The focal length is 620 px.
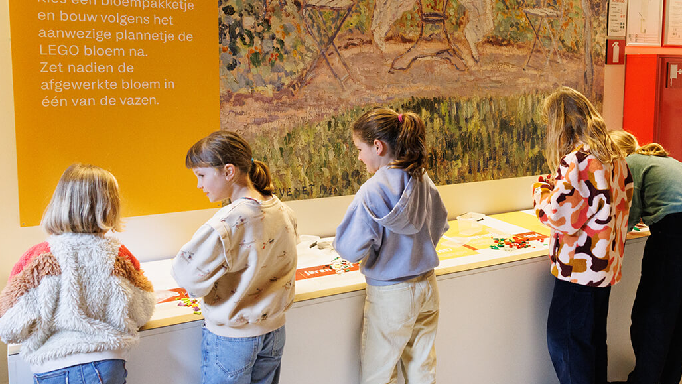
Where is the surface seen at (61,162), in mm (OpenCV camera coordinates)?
(-1071, -112, 2370)

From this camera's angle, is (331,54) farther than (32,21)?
Yes

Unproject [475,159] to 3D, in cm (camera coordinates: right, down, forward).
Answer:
(74, -18, 344)

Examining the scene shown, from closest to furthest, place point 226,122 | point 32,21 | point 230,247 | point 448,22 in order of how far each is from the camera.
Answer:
1. point 230,247
2. point 32,21
3. point 226,122
4. point 448,22

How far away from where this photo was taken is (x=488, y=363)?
9.12 feet

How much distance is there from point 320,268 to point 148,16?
4.06 ft

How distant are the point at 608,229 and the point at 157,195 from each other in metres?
1.85

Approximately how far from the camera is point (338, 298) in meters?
2.36

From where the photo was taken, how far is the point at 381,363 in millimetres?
2329

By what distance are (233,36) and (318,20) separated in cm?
43

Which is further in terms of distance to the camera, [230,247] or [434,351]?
[434,351]

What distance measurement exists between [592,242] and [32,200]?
221cm

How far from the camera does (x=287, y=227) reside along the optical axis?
6.68ft

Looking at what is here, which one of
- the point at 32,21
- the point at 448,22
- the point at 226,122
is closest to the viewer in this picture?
the point at 32,21

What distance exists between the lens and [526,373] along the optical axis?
290 cm

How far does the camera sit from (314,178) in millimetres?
2965

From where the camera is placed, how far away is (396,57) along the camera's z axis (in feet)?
10.1

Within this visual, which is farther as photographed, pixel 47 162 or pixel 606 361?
pixel 606 361

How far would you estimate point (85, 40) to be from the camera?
2337 millimetres

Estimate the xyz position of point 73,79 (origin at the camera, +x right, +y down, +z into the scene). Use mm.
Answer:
(-1014, -427, 2336)

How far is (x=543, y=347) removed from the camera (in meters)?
2.94

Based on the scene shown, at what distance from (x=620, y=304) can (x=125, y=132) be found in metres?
2.49

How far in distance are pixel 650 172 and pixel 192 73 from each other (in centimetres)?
210
